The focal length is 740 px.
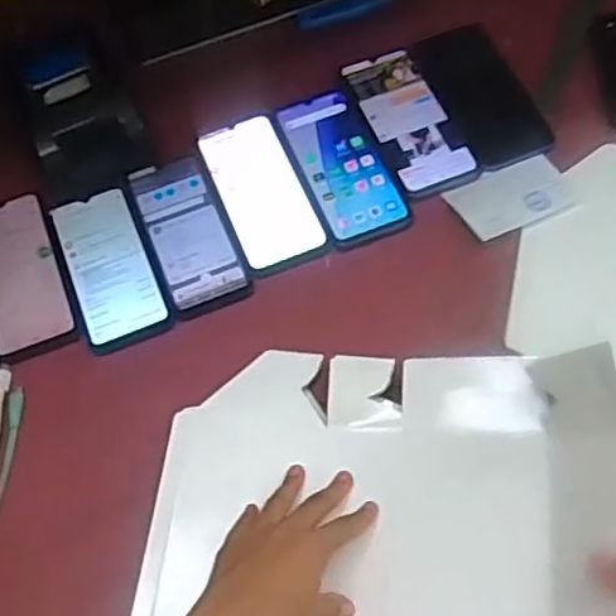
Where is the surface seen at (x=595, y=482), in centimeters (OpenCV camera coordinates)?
(19.1, 11.6, 49.3)

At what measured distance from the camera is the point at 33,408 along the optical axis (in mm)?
608

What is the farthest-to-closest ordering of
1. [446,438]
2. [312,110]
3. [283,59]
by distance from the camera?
1. [283,59]
2. [312,110]
3. [446,438]

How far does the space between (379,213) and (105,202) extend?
0.847ft

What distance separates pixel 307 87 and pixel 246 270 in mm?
274

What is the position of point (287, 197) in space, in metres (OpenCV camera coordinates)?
(-0.020, -0.103, 0.694)

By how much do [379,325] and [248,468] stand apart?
0.17m

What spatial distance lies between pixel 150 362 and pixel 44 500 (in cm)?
13.9

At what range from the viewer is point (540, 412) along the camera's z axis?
0.55m

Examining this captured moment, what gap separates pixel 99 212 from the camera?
693 mm

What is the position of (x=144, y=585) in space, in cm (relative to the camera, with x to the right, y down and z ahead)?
(-11.9, 20.1, 52.7)

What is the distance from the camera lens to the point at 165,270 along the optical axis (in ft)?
2.15

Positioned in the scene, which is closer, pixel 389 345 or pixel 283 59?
pixel 389 345

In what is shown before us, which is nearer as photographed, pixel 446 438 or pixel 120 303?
pixel 446 438

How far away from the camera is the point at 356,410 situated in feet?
1.92

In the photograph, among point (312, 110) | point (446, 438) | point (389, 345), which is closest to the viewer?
point (446, 438)

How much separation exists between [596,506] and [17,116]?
0.57 meters

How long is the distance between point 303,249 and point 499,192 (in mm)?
188

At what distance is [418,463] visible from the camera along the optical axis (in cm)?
56.5

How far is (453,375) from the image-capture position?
58.0 cm

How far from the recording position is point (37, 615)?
0.54m

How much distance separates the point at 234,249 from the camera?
2.192 ft

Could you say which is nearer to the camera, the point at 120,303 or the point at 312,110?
the point at 120,303
